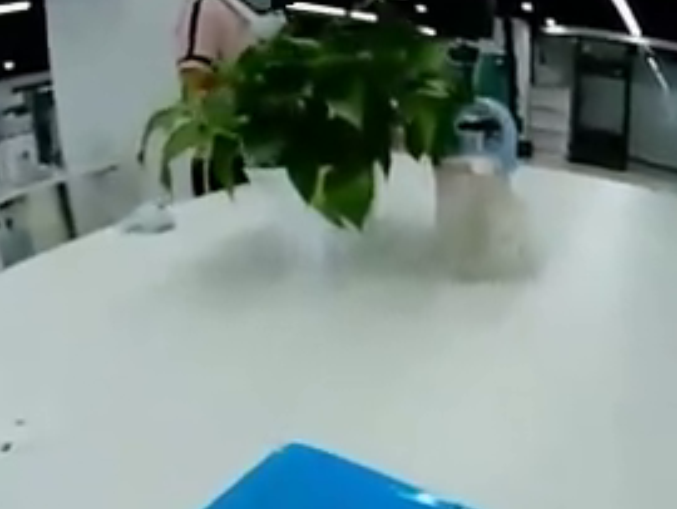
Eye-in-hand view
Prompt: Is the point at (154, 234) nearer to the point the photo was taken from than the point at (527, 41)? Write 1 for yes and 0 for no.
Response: 1

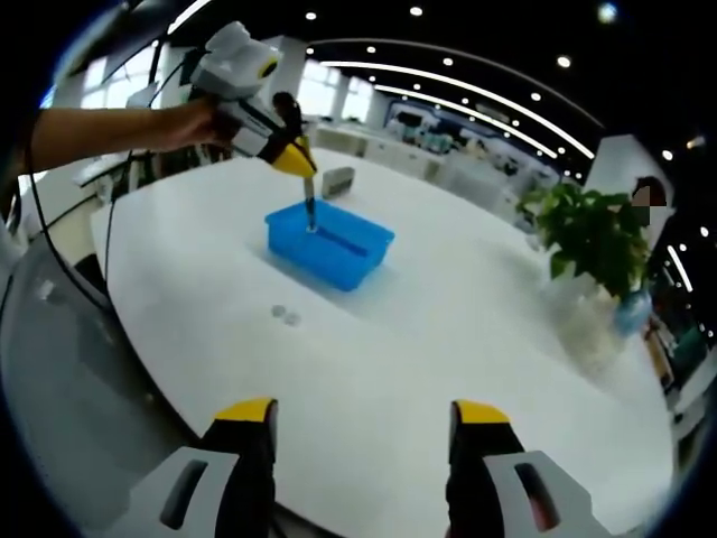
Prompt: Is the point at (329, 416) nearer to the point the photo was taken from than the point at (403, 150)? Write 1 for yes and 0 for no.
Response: 1

